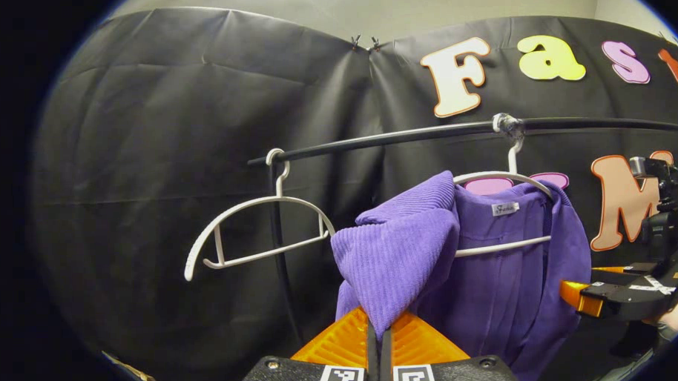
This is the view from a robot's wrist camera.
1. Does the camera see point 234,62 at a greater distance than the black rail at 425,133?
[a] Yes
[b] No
a
